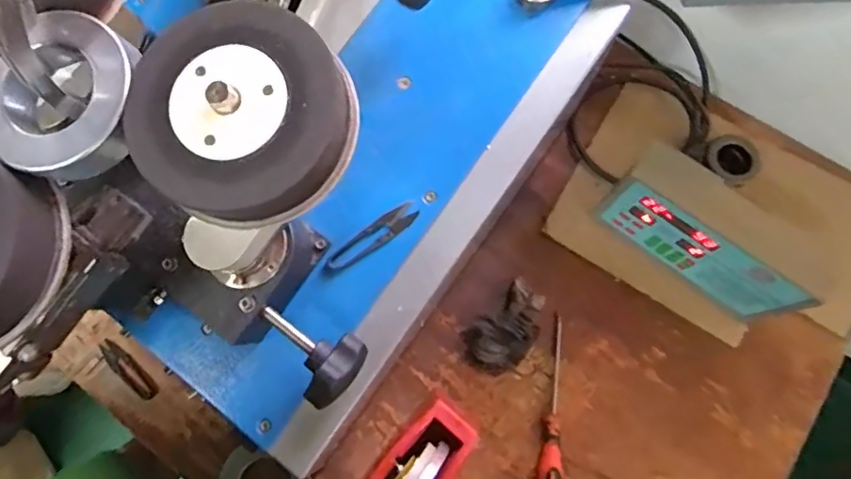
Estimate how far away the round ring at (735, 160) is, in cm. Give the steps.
Opposite edges: (705, 160), (759, 160)
Real size across the view ≈ 7.0 cm
Size in pixels = 759 − 705 = 54 px
Focal length ≈ 560 px
Depth = focal length × real size / size in pixels = 560 × 7.0 / 54 = 72.6 cm
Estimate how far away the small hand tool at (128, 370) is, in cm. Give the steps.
Opposite edges: (101, 343), (155, 397)
Real size across the view ≈ 9.5 cm
Size in pixels = √((155 − 101)² + (397 − 343)²) = 76 px
Depth = focal length × real size / size in pixels = 560 × 9.5 / 76 = 70.0 cm
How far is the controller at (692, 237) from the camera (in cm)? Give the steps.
Opposite edges: (631, 170), (819, 305)
Real size across the view ≈ 27.3 cm
Size in pixels = √((819 − 631)² + (305 − 170)²) = 231 px
Depth = focal length × real size / size in pixels = 560 × 27.3 / 231 = 66.2 cm
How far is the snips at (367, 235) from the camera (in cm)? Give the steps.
Opposite edges: (328, 272), (416, 209)
Real size across the view ≈ 10.4 cm
Size in pixels = √((416 − 328)² + (272 − 209)²) = 108 px
Depth = focal length × real size / size in pixels = 560 × 10.4 / 108 = 53.9 cm
